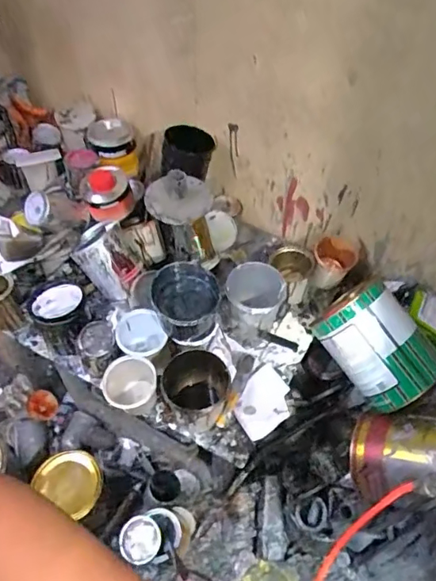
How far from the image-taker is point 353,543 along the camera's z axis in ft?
3.596

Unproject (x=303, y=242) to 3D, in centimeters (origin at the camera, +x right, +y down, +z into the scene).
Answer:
(20.1, -11.5, 117.2)

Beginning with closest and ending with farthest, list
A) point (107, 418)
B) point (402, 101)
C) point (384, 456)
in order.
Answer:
1. point (402, 101)
2. point (384, 456)
3. point (107, 418)

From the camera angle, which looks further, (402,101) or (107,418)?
(107,418)

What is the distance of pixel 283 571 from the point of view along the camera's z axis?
1.243m

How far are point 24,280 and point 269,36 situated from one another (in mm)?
687

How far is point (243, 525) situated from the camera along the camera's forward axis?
1272mm

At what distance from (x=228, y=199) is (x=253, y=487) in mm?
725

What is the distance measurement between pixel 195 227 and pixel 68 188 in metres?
0.334

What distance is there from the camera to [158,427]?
4.296 feet

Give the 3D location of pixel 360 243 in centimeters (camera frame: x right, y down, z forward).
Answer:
(30.6, -10.1, 106.4)

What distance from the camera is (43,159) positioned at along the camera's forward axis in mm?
1142

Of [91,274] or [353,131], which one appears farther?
[91,274]

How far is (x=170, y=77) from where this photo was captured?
1.059 m

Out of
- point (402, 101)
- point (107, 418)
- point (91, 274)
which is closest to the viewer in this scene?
point (402, 101)

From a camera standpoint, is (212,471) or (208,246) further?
(212,471)

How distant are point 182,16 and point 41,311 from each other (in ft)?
1.938

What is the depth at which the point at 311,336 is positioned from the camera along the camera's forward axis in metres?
1.033

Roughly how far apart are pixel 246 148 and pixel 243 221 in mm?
185

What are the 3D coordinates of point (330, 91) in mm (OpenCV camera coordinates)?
(192, -340, 839)

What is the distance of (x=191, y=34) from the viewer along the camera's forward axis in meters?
0.857

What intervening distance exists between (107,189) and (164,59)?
0.287 m

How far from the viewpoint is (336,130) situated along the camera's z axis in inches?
35.62
